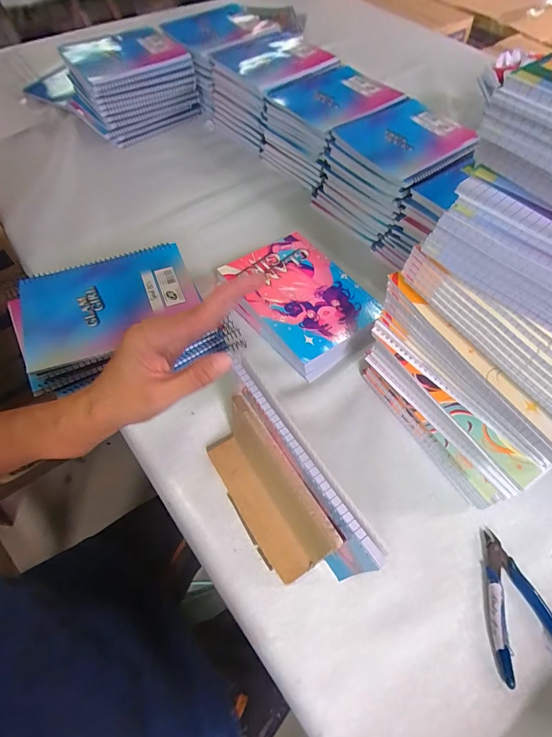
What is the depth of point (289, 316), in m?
0.509
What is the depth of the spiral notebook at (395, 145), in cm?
60.7
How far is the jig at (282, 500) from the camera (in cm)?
36.3
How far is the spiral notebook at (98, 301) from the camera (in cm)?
45.6
